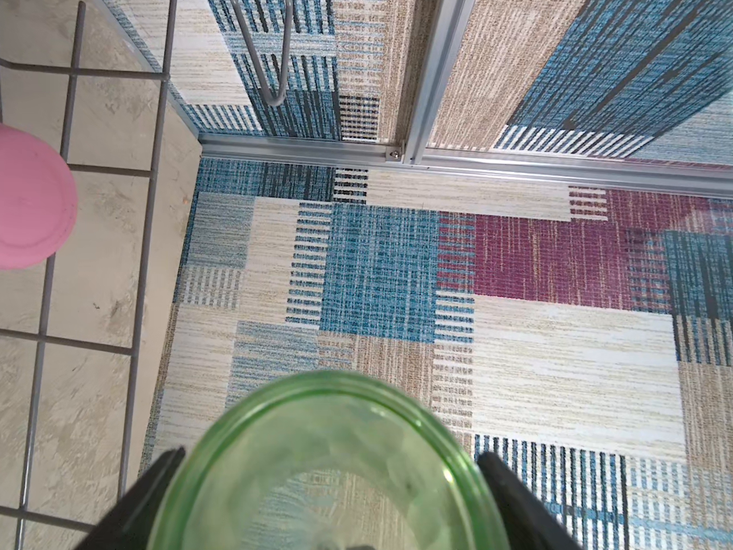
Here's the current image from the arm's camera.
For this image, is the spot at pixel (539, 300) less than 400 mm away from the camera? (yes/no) No
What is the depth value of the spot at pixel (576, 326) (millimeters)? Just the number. 657
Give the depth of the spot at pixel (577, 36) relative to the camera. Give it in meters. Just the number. 0.428
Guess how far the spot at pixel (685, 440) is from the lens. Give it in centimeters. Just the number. 63.0
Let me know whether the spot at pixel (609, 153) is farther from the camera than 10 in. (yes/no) Yes
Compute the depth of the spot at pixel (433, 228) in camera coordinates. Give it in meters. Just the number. 0.683
